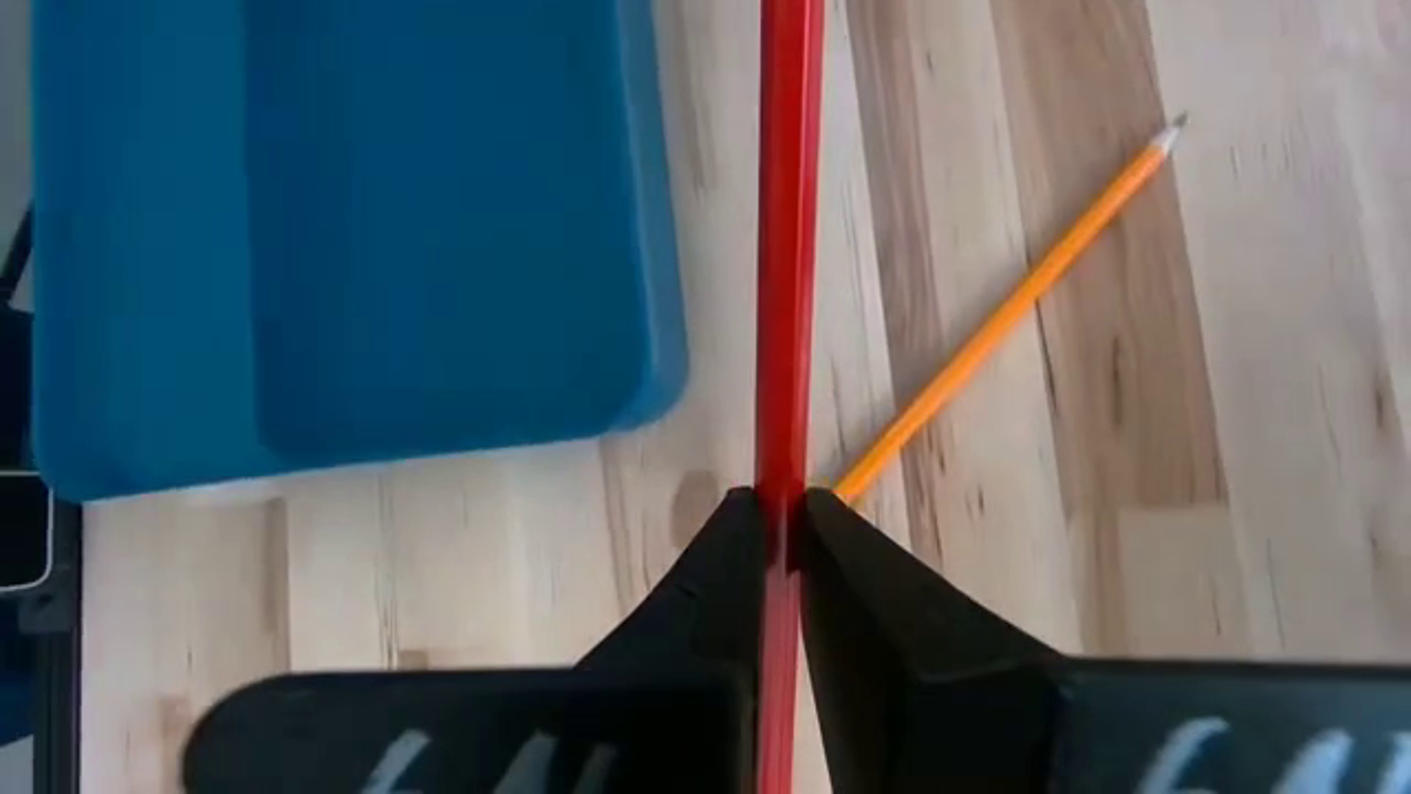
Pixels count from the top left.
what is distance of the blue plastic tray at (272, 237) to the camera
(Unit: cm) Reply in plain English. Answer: About 27.6 centimetres from the camera.
